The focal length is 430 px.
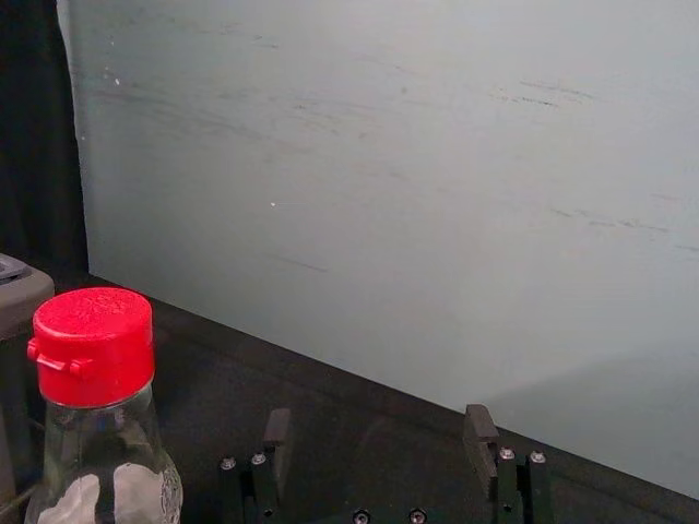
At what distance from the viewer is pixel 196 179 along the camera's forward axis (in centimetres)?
74.4

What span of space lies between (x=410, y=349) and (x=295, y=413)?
399 millimetres

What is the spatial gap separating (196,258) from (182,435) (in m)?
0.554

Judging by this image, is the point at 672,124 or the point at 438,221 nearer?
the point at 672,124

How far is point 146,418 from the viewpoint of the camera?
12.9 cm

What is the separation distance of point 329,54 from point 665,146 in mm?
430

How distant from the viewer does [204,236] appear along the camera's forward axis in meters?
0.779

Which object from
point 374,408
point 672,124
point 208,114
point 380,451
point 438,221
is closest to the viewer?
point 380,451

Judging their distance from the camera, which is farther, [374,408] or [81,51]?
[81,51]

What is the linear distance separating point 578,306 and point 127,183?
789mm

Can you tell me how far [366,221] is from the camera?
655mm

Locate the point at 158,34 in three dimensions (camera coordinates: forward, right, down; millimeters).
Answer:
(676, -302, -363)

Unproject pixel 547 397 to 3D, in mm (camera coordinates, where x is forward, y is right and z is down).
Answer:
(631, 293, 199)

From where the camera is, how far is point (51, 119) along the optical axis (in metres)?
0.758

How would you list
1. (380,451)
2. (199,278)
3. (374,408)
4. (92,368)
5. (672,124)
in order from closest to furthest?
1. (92,368)
2. (380,451)
3. (374,408)
4. (672,124)
5. (199,278)

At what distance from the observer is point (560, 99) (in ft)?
1.657

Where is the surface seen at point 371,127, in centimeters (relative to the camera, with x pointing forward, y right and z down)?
(60.4, 3.2, -19.1)

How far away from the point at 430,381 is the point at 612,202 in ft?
1.234

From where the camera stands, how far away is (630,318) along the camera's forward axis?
551 mm

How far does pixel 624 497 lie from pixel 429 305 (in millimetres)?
380

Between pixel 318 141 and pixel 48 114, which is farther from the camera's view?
pixel 48 114

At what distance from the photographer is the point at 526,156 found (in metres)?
0.539

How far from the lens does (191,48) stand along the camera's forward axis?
0.665m
